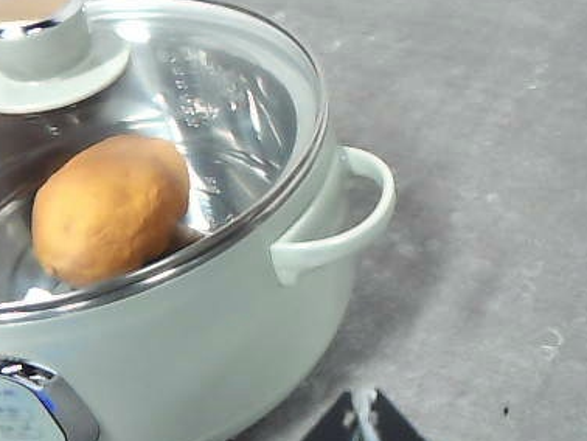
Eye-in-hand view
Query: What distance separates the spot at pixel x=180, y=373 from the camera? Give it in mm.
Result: 291 mm.
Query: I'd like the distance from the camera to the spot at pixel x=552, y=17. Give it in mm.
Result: 632 mm.
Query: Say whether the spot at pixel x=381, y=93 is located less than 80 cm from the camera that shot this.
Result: Yes.
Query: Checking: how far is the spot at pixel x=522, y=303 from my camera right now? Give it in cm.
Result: 39.7 cm.
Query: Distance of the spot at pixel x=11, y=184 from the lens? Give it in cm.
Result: 41.9 cm.
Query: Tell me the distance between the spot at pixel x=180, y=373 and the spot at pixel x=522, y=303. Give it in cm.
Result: 20.9 cm.
